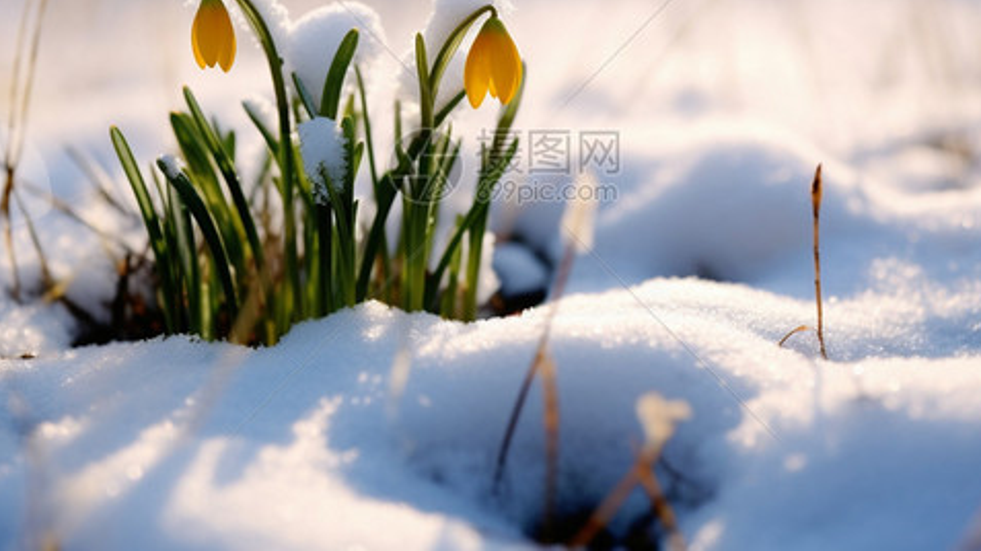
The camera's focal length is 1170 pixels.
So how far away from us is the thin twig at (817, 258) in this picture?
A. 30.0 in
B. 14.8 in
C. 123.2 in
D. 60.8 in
B

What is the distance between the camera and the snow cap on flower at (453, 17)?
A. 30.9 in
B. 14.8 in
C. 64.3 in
B

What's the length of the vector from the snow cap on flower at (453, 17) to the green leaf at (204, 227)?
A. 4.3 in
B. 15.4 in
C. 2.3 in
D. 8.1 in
A

